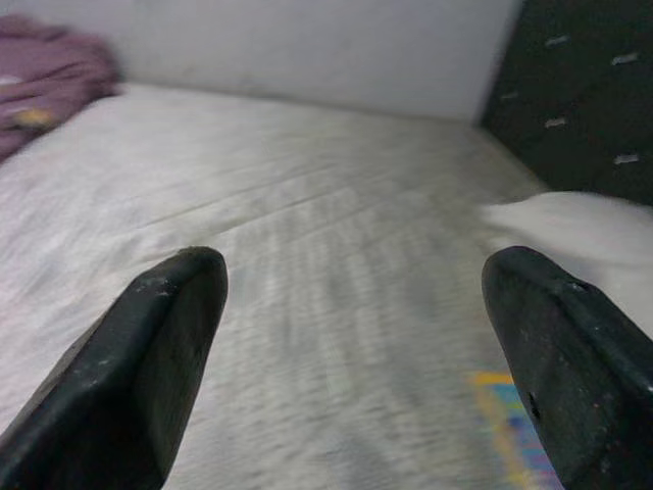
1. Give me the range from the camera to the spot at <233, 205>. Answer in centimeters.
80.5 cm
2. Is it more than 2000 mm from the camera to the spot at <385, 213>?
no
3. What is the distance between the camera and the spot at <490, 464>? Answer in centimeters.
45.1 cm
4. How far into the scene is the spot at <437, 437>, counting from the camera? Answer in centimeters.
46.9 cm
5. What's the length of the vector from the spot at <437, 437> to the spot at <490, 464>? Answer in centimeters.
6.0 cm
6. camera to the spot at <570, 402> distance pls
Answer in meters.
0.069 m
